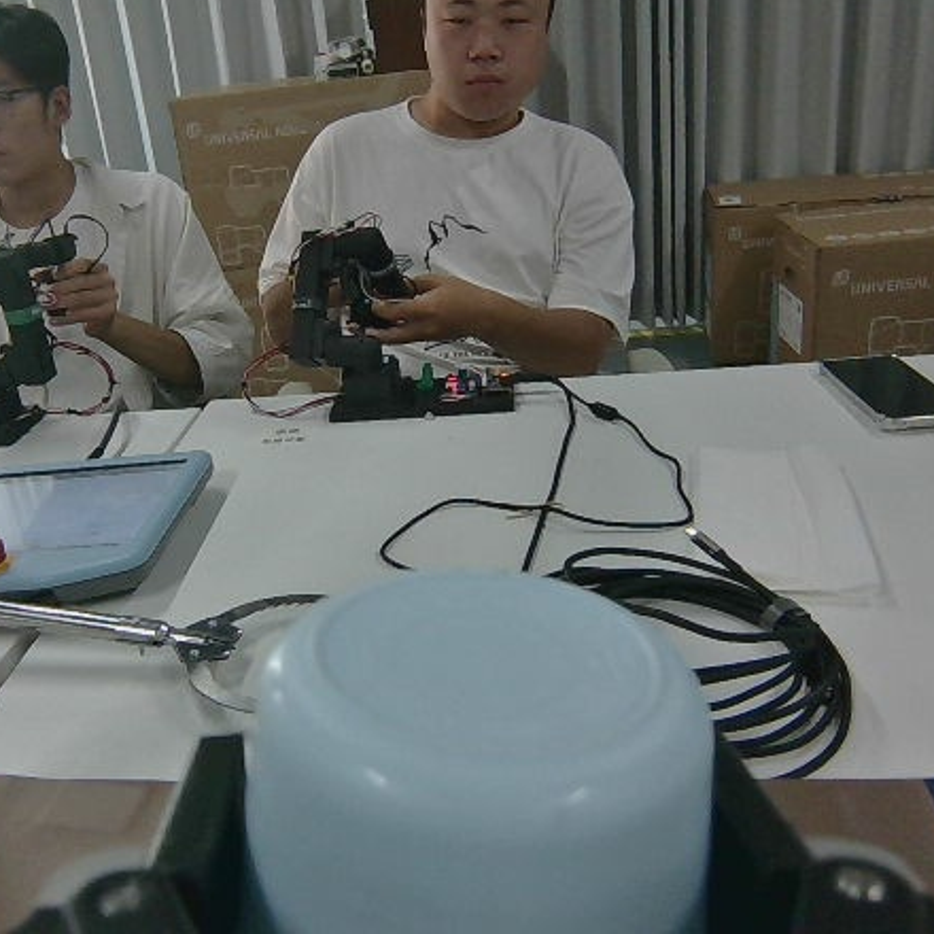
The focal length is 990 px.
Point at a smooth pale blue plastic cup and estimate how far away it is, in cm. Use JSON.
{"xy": [480, 748], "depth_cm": 10.9}
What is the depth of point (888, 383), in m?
0.959
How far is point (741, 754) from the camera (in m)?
0.543
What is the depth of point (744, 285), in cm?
292.7
